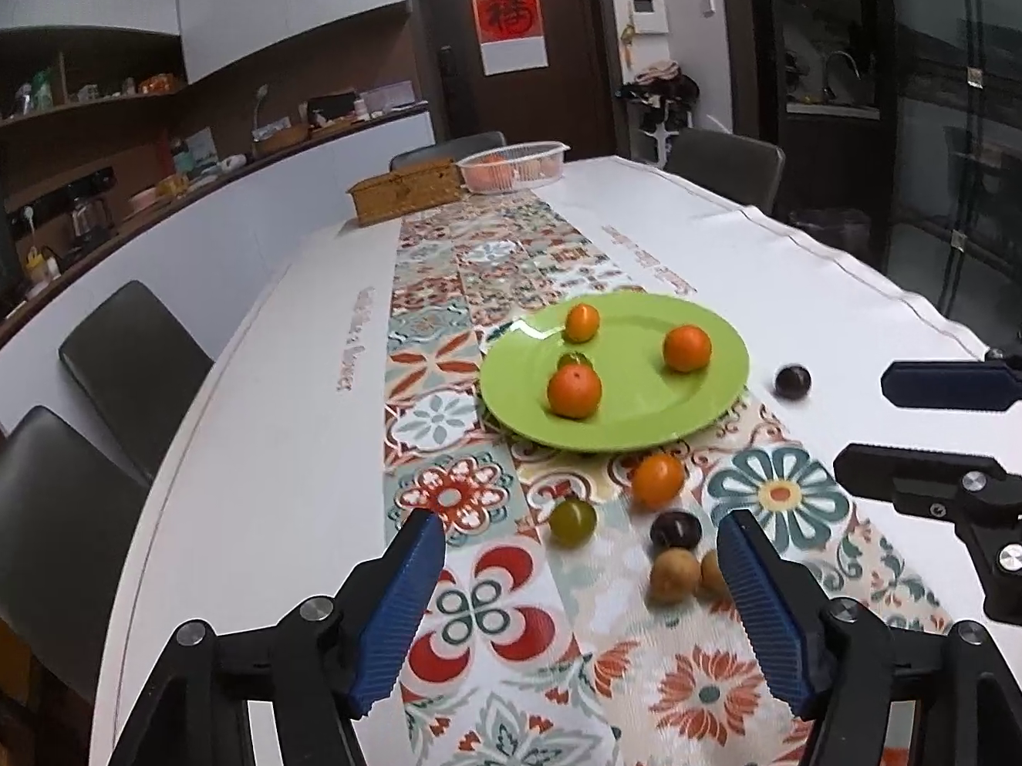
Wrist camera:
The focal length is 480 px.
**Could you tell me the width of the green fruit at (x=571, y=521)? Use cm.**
Just about 2.7 cm.

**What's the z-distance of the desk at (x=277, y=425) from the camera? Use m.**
I'd say 0.406 m.

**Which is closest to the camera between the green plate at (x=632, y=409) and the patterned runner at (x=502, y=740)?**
That's the patterned runner.

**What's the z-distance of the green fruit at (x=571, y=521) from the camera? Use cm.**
It's about 26.1 cm away.

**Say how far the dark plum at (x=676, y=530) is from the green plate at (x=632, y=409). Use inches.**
Straight line: 5.0 in.

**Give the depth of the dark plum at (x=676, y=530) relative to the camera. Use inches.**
That's 9.7 in.

